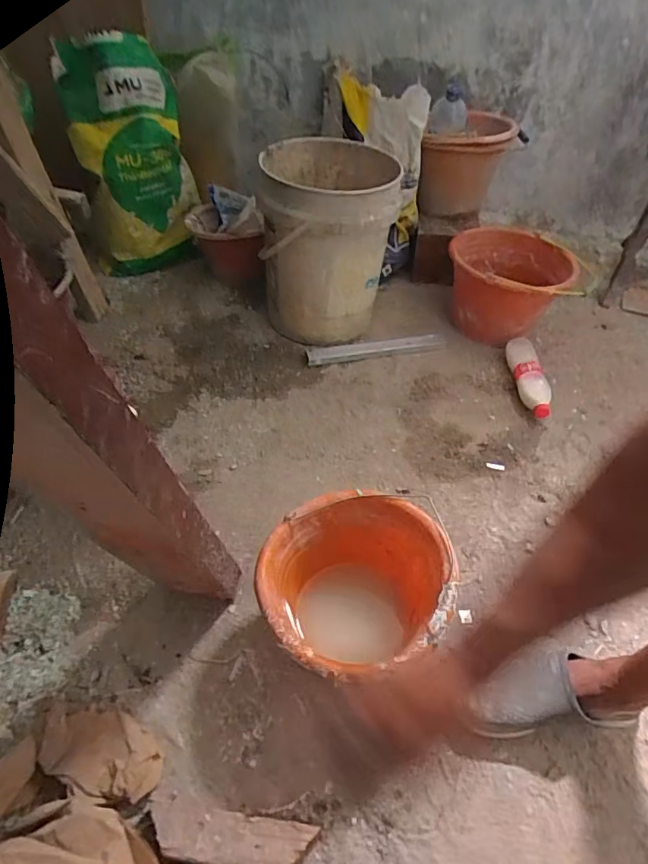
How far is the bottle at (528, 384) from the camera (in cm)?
116.4
